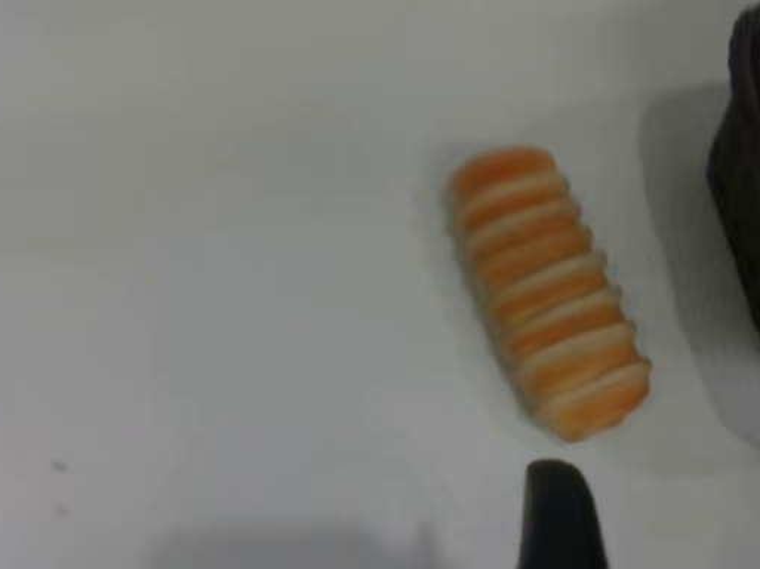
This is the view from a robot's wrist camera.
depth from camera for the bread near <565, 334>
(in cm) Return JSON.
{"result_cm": 42.2}
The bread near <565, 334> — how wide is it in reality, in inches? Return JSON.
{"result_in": 2.3}
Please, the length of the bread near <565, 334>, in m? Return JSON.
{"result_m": 0.146}
